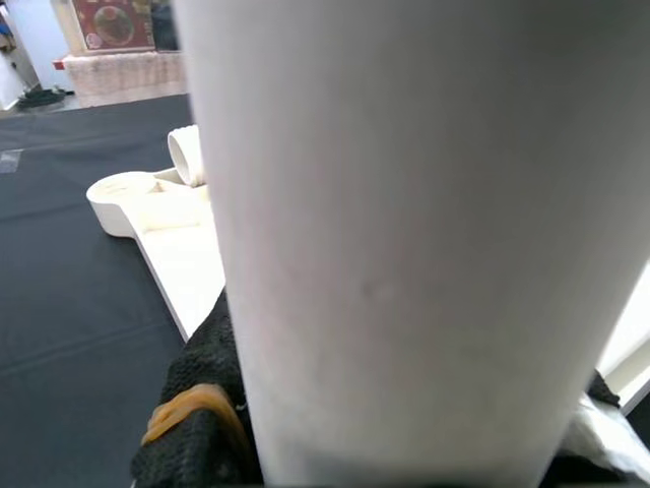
Question: Can you tell if the spot at <295, 247> is more than 70 mm away from the camera? Write 1 for yes and 0 for no.
Answer: 0

Question: What depth does the camera see the spot at <174, 393> at, in millimeters?
Answer: 66 mm

Question: need distance the spot at <174, 393> to the spot at <469, 474>
In millimeters, please.
Answer: 49 mm

Question: I'd like the distance from the camera to the spot at <430, 383>. In millimeters, please.
Answer: 55 mm

Question: What's the camera's distance to the spot at <259, 234>, in millimeters?
Answer: 50 mm

Question: Find the depth of the spot at <469, 474>. In millimeters, please.
Answer: 65 mm

Question: Give me the range from the camera to the spot at <397, 285>. In millimeters, please.
Answer: 49 mm

Question: Determine whether the spot at <133, 48> is located at a distance greater than 490 mm from the camera. Write 1 for yes and 0 for no.
Answer: 1

